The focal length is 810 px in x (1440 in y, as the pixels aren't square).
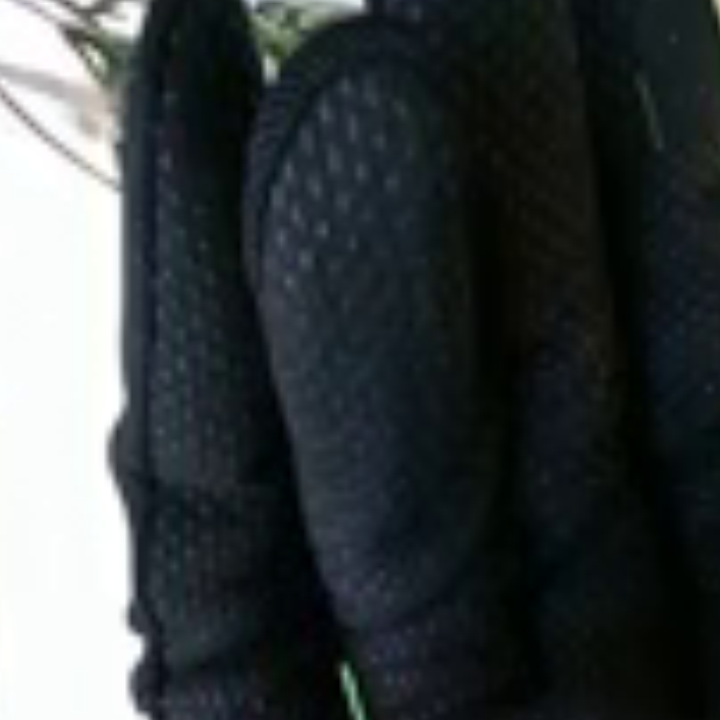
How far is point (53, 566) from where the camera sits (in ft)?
11.76

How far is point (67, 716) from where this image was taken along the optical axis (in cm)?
357.5

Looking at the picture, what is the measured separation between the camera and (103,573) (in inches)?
137.88

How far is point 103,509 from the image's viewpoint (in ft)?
11.48
